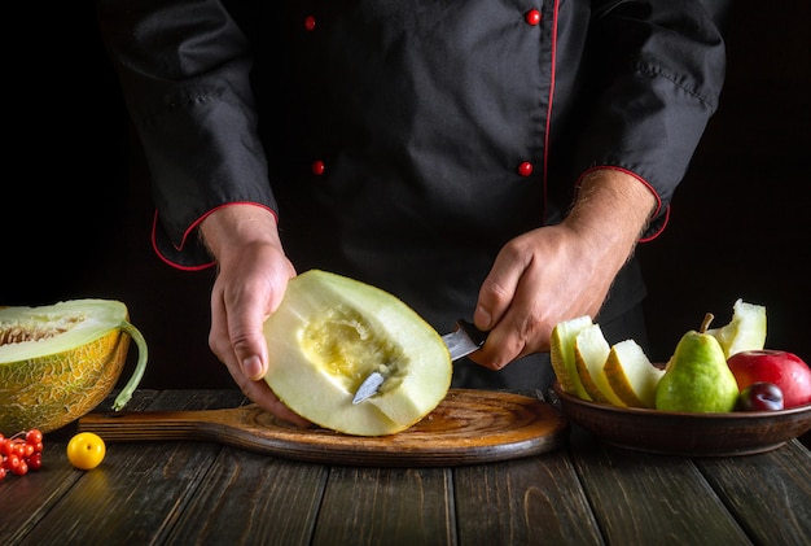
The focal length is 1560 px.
[request] I'm about to grab the green pear seen at column 697, row 376. How wide is it? Roughly is fine. Tell me briefly.
[reply] roughly 0.1 m
[request] Determine whether the melon slice seen at column 350, row 352 is wider than 0.09 m.
[reply] Yes.
[request] check: width of the knife seen at column 451, row 340 < 0.012 m?
[reply] No.
